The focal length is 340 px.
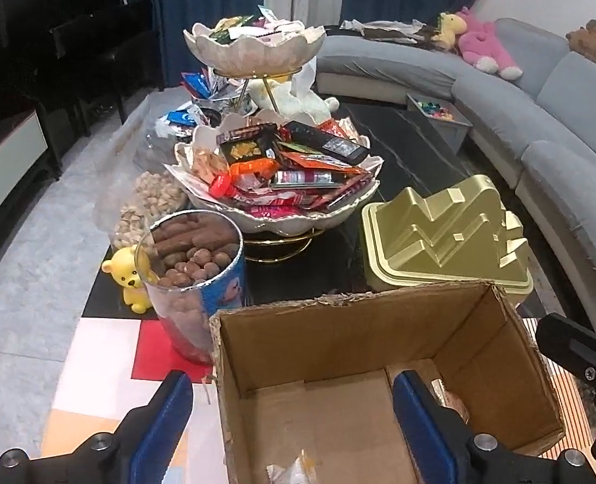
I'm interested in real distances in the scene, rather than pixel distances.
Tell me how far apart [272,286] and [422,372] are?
0.213 m

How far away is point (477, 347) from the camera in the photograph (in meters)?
0.275

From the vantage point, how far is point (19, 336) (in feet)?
2.446

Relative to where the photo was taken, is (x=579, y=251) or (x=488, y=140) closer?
(x=579, y=251)

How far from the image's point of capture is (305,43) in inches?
14.70

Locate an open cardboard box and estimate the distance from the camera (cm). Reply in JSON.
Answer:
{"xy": [373, 321], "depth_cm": 25.6}

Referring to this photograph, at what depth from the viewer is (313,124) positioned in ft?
1.751

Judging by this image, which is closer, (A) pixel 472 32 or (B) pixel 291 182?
(B) pixel 291 182

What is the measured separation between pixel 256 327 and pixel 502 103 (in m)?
1.526

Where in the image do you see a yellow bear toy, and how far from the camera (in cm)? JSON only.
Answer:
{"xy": [127, 277], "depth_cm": 34.9}

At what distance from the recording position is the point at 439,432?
0.246 feet

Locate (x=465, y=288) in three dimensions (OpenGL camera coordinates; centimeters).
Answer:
(13.8, -3.5, -25.1)

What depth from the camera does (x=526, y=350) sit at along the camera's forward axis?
0.701 feet

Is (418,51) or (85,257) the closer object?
(85,257)

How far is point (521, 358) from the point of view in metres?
0.219

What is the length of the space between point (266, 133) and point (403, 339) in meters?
0.341

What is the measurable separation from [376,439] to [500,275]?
21.7 centimetres

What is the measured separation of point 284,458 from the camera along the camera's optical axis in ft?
0.861

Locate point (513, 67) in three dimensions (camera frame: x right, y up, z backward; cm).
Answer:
(132.4, 114.4, -158.7)

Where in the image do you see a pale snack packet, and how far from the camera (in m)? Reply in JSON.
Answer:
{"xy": [295, 482], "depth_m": 0.230}
